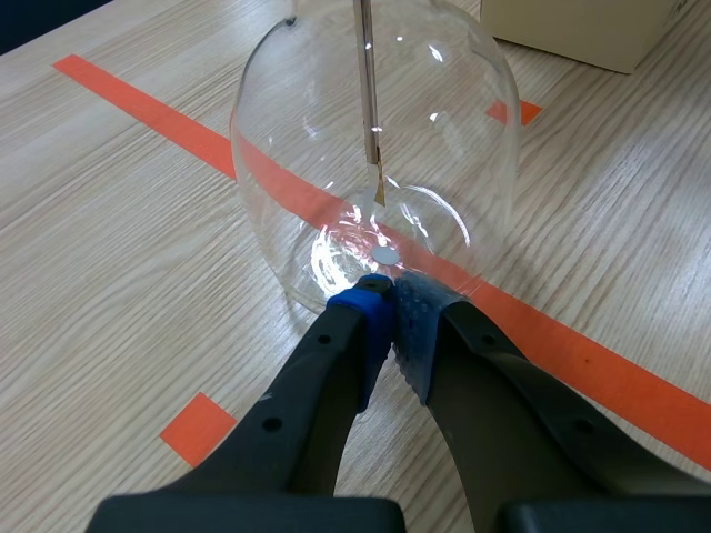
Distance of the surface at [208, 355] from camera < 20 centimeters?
Yes

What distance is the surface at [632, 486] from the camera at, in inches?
2.2 inches

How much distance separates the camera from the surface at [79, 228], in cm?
22.0 centimeters

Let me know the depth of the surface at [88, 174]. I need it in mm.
246 millimeters

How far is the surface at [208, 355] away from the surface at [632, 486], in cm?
14.7 centimeters

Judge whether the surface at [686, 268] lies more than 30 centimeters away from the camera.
No

